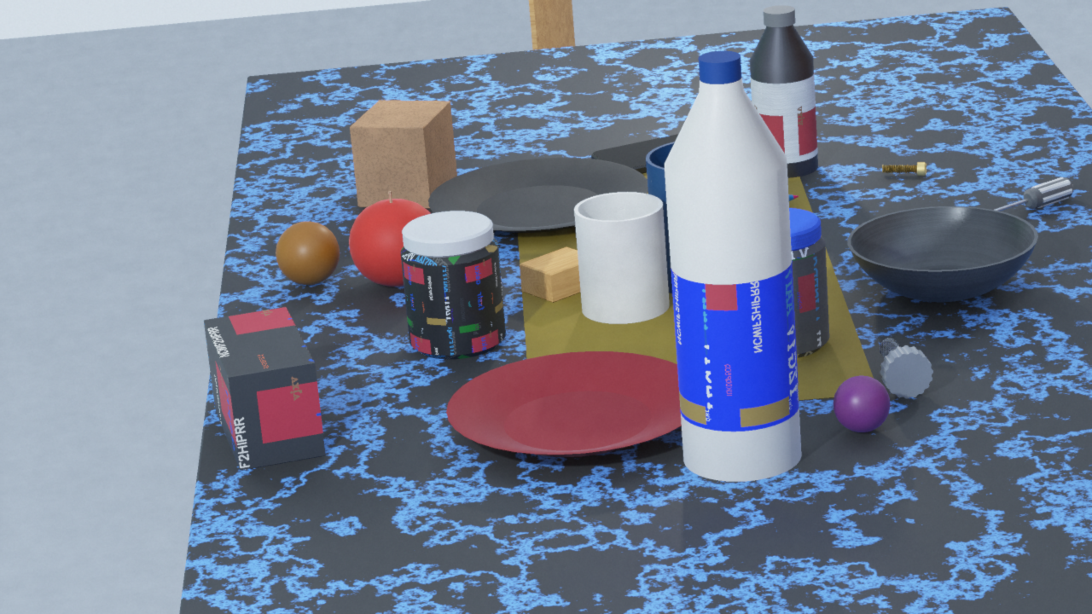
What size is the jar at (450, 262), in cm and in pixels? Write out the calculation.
Actual size ≈ 12.4 cm
Edges: (446, 211), (459, 358)
Apparent size = √((459 − 446)² + (358 − 211)²) = 148 px
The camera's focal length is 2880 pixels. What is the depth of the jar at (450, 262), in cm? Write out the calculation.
Depth = focal length × actual size / apparent size = 2880 × 12.4 / 148 = 241.3 cm
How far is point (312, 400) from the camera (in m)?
2.194
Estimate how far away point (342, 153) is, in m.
2.920
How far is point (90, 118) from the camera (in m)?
6.299
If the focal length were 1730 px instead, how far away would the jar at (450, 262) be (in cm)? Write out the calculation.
Depth = focal length × actual size / apparent size = 1730 × 12.4 / 148 = 144.9 cm
